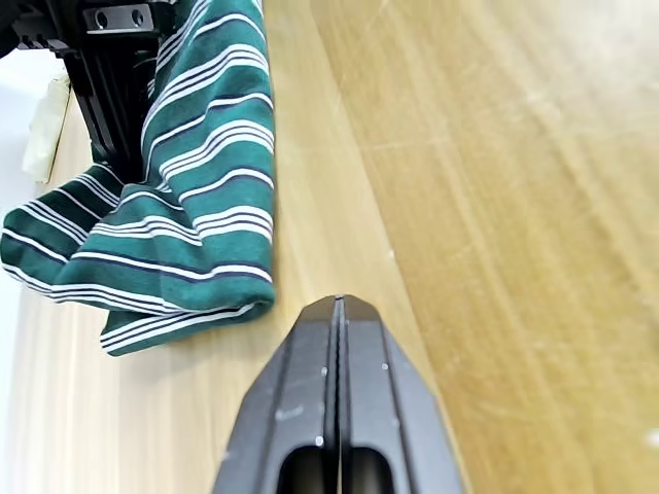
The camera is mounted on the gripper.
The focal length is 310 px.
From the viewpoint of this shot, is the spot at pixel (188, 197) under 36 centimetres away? yes
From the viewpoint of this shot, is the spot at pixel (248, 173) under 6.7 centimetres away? no
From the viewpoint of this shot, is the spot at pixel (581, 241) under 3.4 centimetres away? no
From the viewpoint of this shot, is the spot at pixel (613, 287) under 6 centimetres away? no
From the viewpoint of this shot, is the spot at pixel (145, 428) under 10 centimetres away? no
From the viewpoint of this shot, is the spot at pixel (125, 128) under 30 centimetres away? yes
